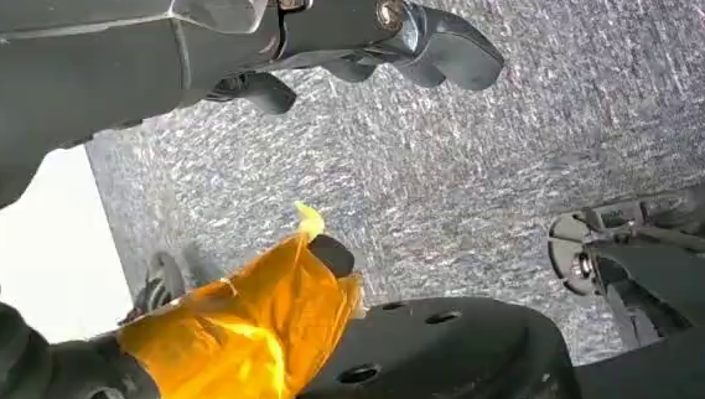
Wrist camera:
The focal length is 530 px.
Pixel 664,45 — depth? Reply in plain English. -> Pixel 664,45 appears at a camera distance of 399 mm.
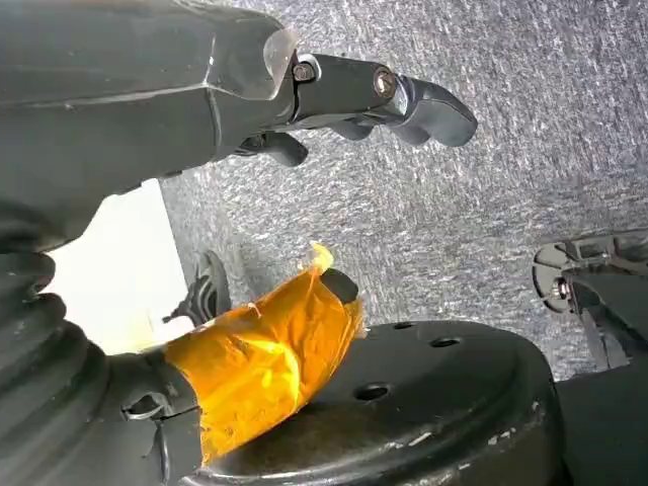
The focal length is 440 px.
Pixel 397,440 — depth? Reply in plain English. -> Pixel 397,440 appears at a camera distance of 70 mm.
